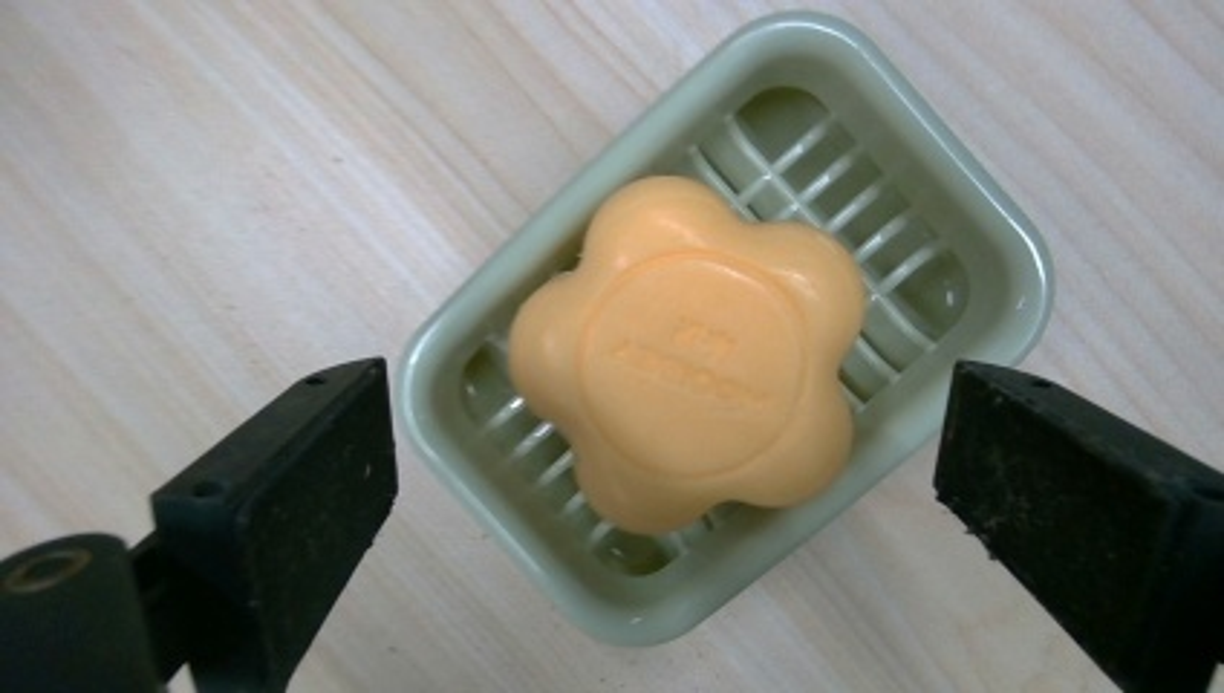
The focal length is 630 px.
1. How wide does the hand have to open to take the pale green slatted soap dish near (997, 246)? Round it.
Probably around 3 inches.
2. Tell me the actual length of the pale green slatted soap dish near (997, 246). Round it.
Roughly 5 inches at its longest.
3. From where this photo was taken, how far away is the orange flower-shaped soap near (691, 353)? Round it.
It's roughly 4 inches from the lens.
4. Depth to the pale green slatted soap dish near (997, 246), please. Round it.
Depth: 5 inches.
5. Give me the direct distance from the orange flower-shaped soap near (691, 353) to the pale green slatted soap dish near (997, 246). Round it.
My estimate is 3 inches.
